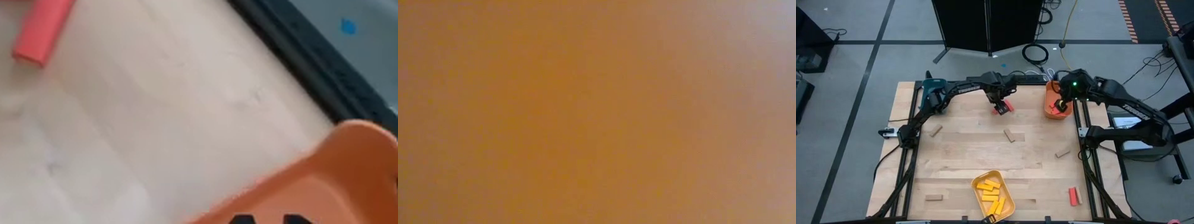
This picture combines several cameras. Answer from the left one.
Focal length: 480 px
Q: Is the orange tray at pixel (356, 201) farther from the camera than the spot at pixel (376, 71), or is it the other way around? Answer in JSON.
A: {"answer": "spot at pixel (376, 71)"}
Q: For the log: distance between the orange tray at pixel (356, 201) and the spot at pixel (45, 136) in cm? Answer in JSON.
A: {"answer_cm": 23.9}
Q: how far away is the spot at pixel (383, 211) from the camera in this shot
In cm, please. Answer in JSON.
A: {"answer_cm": 33.8}
